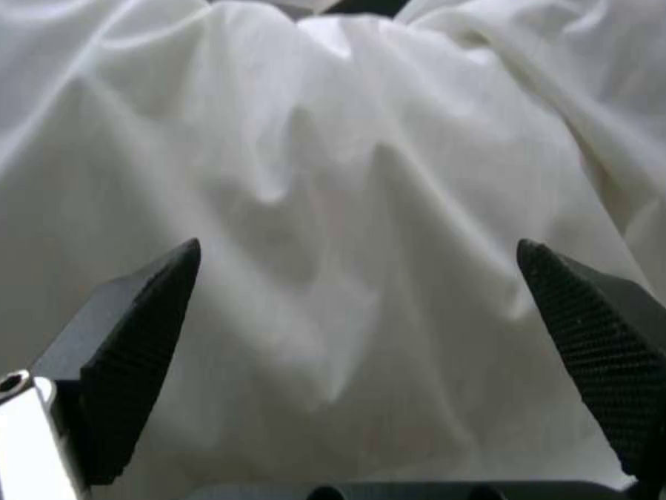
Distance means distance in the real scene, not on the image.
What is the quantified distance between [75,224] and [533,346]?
0.717 feet

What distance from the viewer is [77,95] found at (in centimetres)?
15.2

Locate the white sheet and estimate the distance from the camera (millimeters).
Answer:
(327, 162), 177 millimeters

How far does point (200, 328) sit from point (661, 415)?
0.150m

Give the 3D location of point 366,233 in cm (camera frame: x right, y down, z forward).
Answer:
(1.6, -0.6, 17.3)

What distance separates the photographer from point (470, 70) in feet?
0.699

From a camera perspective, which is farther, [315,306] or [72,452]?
[315,306]

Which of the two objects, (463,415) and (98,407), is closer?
(98,407)

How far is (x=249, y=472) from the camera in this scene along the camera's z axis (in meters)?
0.170

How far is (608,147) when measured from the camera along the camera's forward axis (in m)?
0.194

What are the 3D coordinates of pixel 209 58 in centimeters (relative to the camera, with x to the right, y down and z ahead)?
(-6.4, -7.5, 18.5)

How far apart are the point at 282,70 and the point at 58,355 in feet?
0.495

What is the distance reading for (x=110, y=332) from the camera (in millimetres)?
78

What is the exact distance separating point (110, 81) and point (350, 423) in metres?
0.161

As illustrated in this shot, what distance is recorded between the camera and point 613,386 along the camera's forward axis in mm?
83

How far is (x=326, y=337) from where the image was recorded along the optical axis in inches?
6.57

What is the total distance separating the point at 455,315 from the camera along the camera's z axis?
178 mm

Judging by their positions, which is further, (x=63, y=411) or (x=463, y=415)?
(x=463, y=415)
